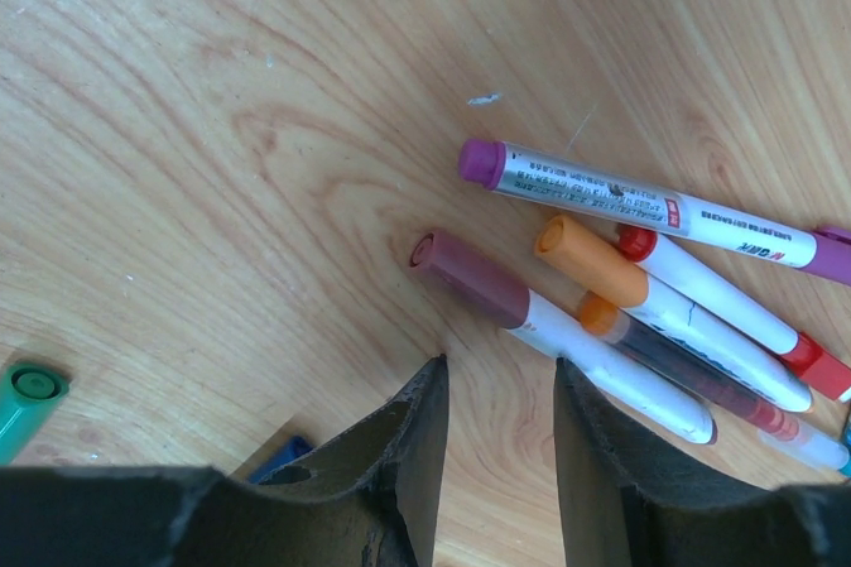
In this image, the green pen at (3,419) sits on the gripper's left.
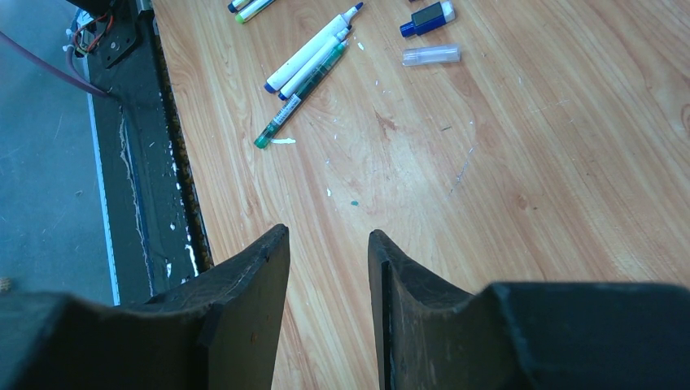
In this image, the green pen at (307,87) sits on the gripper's left.
